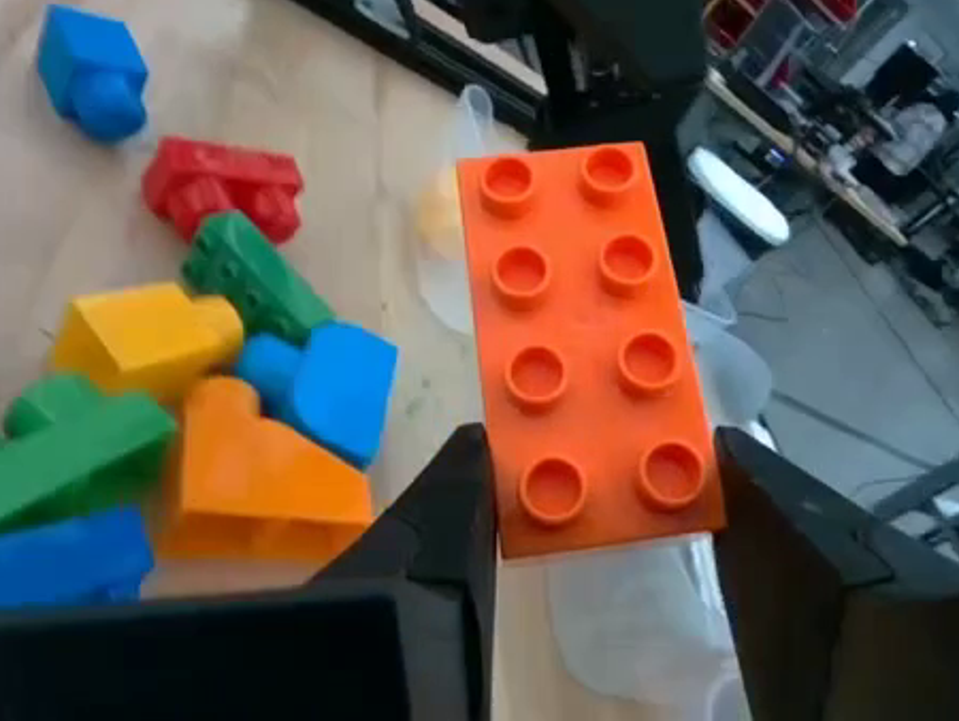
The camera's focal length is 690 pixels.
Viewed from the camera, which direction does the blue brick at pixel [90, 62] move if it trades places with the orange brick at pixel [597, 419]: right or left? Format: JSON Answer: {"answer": "right"}
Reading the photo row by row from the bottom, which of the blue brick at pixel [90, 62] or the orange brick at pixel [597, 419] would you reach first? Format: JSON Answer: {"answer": "the orange brick"}
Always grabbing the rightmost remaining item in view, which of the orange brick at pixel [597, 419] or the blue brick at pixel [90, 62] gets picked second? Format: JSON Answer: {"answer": "the blue brick"}
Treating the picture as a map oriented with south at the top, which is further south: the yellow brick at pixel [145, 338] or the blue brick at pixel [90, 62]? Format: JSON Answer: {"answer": "the blue brick"}
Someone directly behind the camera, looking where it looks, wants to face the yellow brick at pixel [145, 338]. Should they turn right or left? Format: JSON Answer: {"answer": "left"}
